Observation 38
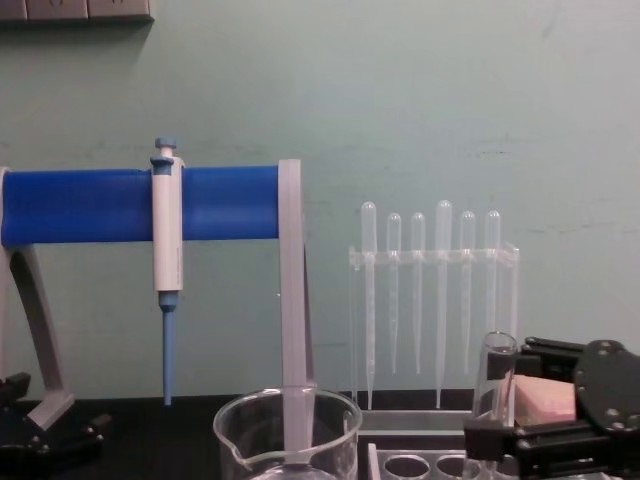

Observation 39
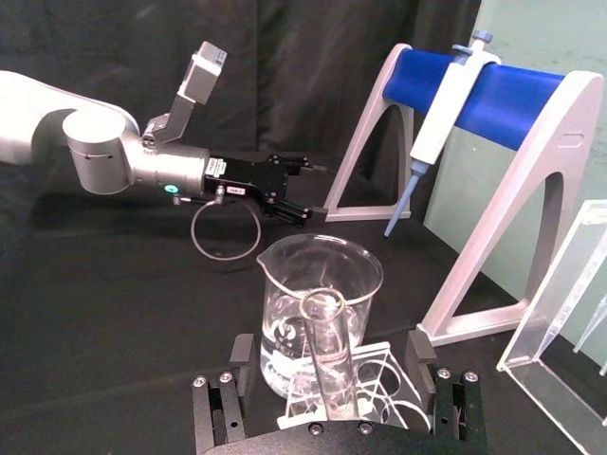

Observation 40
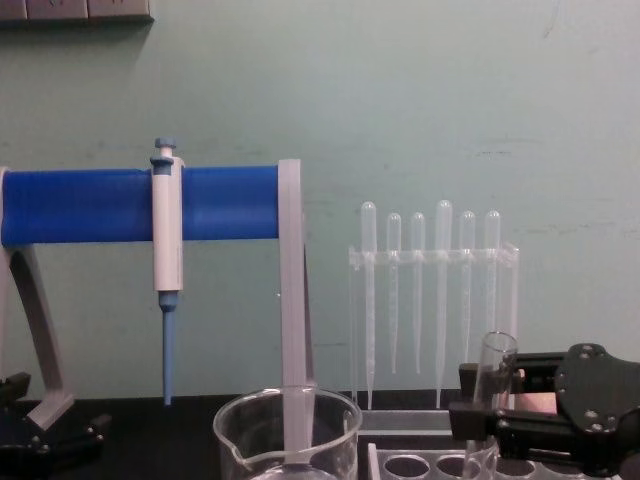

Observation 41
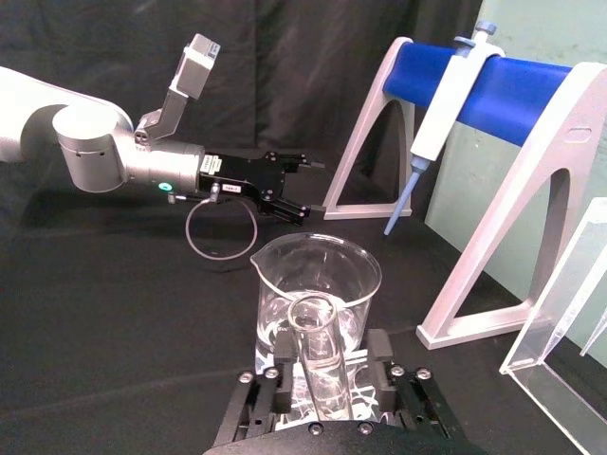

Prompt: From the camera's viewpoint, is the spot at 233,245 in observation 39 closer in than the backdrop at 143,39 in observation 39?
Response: yes

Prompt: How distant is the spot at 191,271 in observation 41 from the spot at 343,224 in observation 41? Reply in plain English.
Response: 26.1 cm or so.

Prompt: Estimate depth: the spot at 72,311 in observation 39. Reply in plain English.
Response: Looks like 37.8 cm.

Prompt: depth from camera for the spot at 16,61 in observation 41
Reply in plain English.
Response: The spot at 16,61 in observation 41 sits about 67.6 cm away.

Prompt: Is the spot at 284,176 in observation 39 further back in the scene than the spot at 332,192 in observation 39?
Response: no

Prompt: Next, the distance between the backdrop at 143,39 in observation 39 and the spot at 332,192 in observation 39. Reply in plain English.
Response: Roughly 47.9 cm.

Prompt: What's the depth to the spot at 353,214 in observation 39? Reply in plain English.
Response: Roughly 63.4 cm from the viewpoint.

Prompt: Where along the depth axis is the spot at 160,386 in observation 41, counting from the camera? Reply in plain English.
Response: The spot at 160,386 in observation 41 sits about 31.0 cm away.

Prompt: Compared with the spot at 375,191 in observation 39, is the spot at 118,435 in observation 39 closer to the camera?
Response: yes

